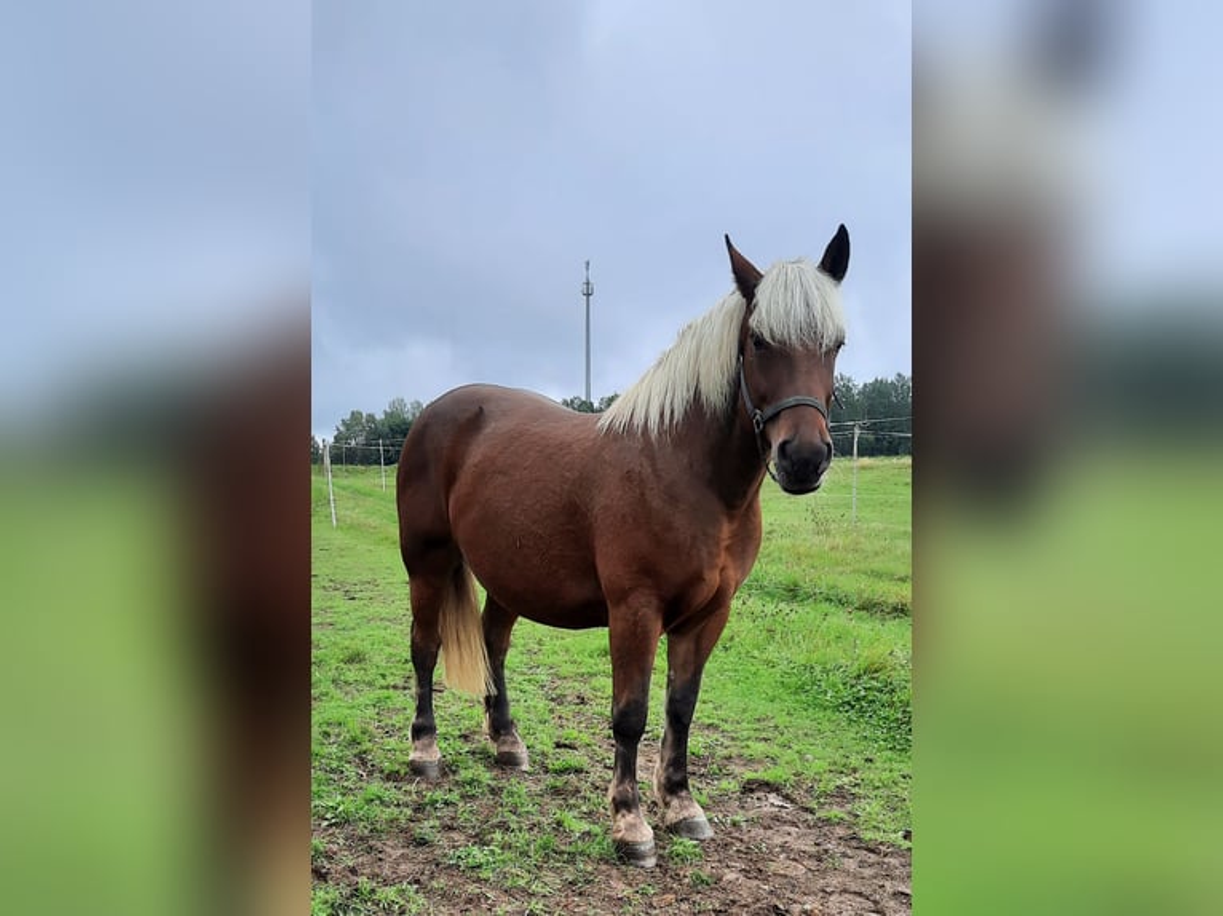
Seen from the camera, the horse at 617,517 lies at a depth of 2.41 m.
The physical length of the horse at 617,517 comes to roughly 2.15 m.
